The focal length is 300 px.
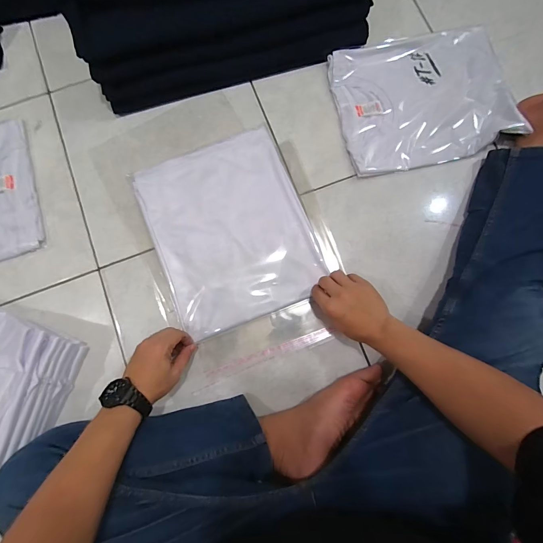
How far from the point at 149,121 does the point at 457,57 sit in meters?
0.63

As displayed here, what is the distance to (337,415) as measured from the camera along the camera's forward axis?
45.9cm

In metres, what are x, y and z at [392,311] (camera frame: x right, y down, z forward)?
(0.215, 0.070, 0.529)

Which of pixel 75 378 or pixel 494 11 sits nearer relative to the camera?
pixel 75 378

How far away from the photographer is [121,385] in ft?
1.42

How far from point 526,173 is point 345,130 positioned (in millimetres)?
312

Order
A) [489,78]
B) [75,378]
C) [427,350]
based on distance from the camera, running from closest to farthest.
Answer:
1. [427,350]
2. [75,378]
3. [489,78]

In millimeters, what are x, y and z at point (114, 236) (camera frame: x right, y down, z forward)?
(-296, -67, 572)

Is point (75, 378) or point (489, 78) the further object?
point (489, 78)

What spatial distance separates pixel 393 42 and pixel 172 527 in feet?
2.90

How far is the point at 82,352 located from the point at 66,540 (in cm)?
28.6

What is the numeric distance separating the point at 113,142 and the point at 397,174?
558 millimetres

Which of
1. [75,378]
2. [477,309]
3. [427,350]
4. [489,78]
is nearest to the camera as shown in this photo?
[427,350]

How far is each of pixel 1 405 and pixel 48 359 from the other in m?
0.08

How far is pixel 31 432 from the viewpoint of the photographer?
1.534 feet

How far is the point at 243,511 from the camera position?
380 millimetres

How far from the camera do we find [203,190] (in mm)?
566

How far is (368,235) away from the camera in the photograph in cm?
56.0

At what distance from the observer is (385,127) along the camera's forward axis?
0.57m

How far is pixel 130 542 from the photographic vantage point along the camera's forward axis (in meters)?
0.35

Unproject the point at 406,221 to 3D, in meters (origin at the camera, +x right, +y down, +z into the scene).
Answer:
(0.254, -0.094, 0.559)

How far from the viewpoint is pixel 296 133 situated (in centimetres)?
59.3

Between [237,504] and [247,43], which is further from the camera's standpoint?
[247,43]
